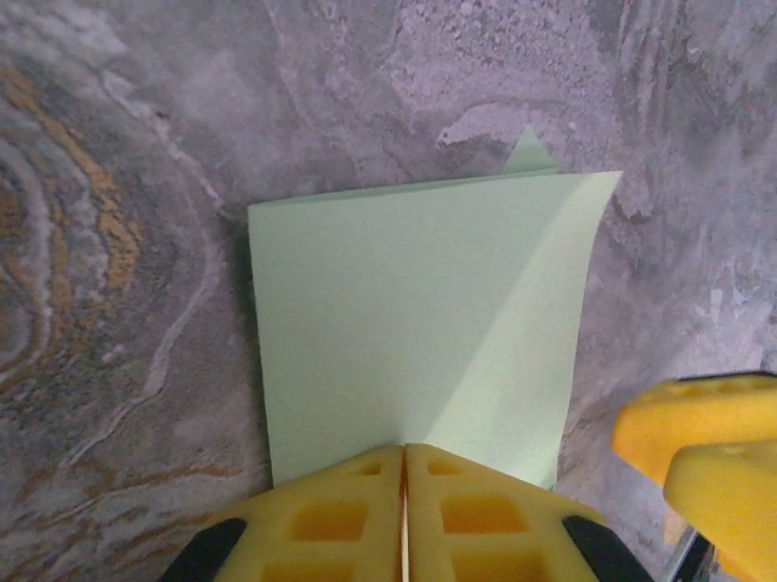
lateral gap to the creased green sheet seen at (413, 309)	0.2 centimeters to the right
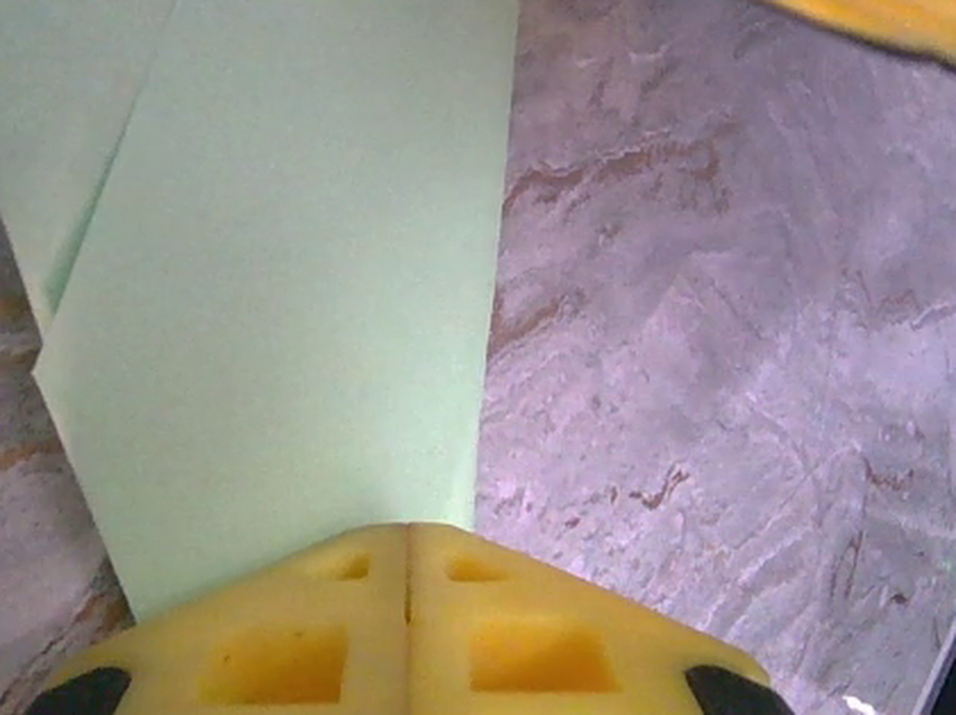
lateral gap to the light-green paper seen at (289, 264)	1.0 centimeters to the left
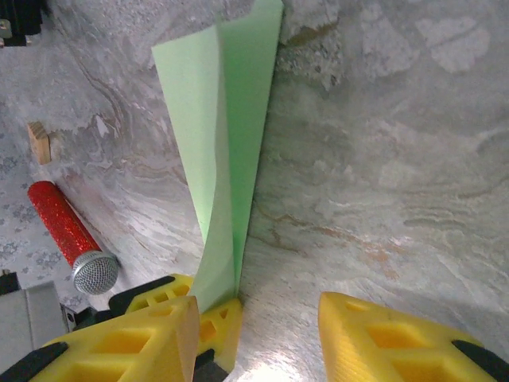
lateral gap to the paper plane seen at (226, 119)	1.4 centimeters to the left
